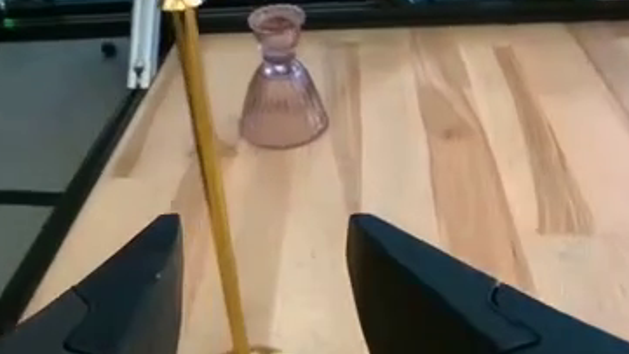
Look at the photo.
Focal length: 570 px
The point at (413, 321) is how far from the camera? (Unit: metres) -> The depth is 0.085 m.
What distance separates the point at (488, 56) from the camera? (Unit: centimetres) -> That's 51.6 cm.
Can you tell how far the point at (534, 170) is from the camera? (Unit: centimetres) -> It's about 39.3 cm away.
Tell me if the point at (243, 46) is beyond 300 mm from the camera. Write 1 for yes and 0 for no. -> 1
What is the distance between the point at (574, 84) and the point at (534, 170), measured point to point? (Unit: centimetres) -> The distance is about 12.1 cm.
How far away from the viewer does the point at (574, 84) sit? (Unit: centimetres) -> Roughly 47.4 cm.
